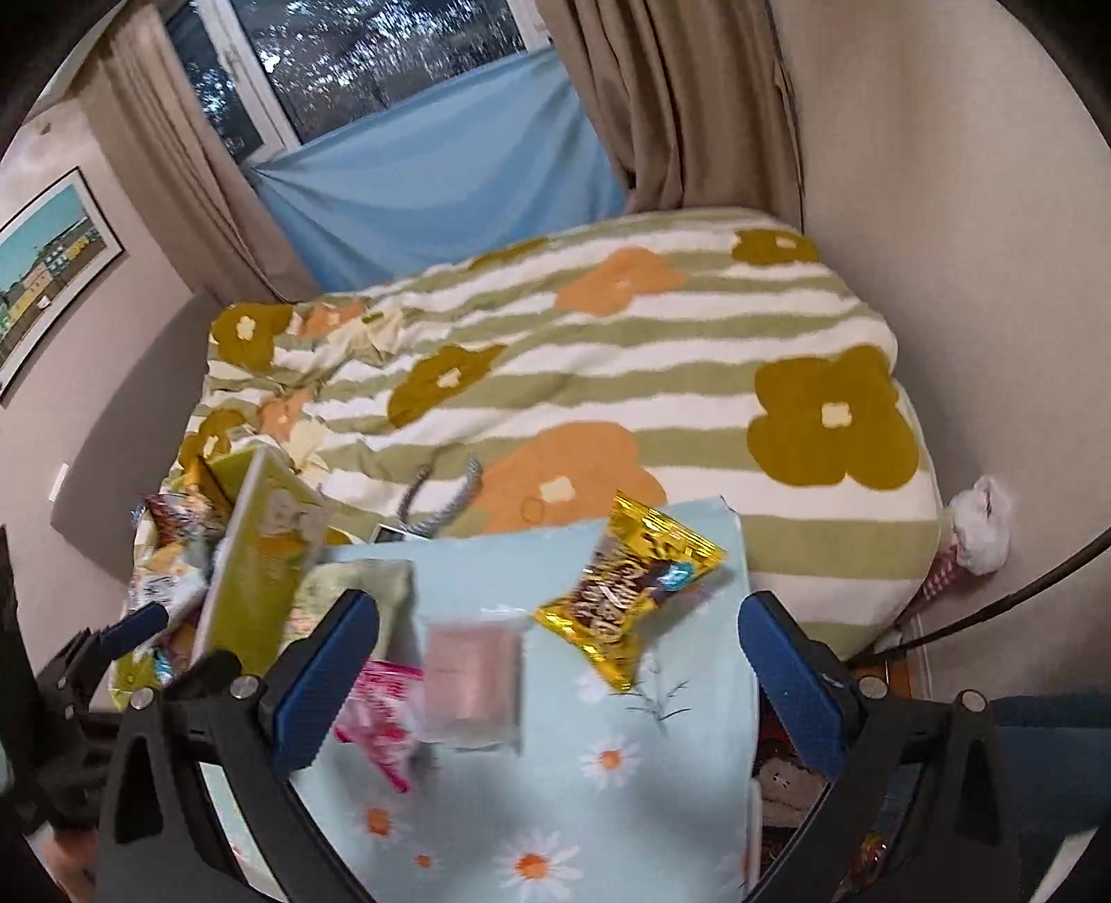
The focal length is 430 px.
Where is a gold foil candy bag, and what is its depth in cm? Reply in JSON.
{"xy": [628, 591], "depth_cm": 26.1}
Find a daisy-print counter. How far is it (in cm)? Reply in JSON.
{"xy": [625, 820], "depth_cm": 20.7}
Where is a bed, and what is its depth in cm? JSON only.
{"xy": [625, 390], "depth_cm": 67.8}
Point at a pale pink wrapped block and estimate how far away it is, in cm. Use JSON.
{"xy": [472, 678], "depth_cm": 26.5}
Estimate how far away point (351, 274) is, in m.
1.40
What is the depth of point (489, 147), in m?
1.07
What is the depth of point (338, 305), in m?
1.15
